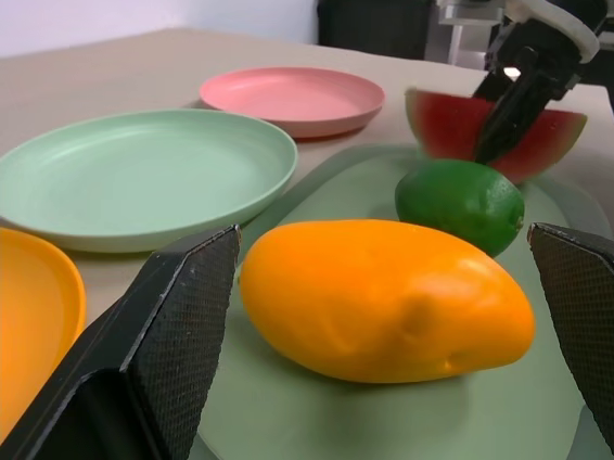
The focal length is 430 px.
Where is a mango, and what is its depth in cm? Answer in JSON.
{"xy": [381, 304], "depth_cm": 13.9}
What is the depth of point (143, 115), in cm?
37.3
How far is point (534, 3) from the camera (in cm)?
26.3
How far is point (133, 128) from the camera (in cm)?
37.0
